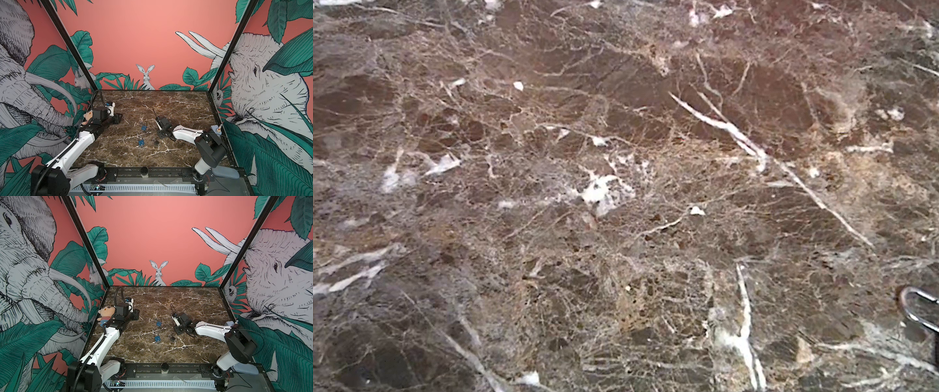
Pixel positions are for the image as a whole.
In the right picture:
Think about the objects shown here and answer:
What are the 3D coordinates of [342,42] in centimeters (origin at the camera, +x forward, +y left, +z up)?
(32.1, 17.1, 8.5)

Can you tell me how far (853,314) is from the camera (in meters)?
0.331

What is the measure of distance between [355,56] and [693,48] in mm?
228

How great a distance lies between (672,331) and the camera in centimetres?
29.2

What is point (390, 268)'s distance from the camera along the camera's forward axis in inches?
10.48

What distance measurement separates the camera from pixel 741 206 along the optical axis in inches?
13.62

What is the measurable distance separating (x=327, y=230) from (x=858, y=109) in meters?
0.377

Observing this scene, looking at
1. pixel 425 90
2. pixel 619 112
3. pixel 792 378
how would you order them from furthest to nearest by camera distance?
pixel 619 112, pixel 425 90, pixel 792 378

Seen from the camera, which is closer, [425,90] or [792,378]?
[792,378]

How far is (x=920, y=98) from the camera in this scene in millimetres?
448

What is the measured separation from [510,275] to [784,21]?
0.306m

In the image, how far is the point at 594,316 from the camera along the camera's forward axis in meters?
0.284

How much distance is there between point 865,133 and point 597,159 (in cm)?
21.8

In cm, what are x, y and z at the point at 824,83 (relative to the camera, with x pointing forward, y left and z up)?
(42.4, -15.6, 8.1)

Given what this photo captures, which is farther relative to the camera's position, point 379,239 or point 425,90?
point 425,90

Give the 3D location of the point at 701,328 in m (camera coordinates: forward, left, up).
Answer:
(0.298, -0.043, -0.072)

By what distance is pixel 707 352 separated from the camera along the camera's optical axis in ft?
0.958

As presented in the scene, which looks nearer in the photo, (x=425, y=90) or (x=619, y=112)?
(x=425, y=90)

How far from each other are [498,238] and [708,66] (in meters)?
0.201

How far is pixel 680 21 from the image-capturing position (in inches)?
16.15

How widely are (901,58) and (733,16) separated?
0.518 ft

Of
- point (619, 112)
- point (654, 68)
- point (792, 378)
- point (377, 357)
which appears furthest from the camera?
point (654, 68)

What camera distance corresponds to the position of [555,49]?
1.191ft
